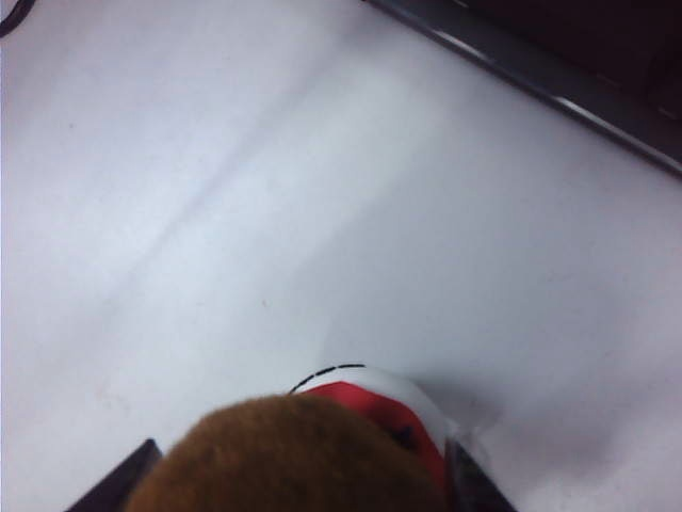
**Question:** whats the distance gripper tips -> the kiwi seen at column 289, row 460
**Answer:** ~2.3 centimetres

